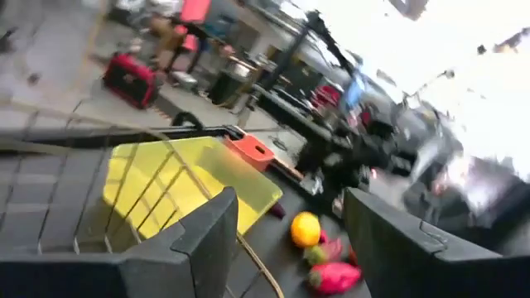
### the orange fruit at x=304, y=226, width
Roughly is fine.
5 centimeters.

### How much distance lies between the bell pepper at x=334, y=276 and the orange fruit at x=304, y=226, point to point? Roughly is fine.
10 centimeters.

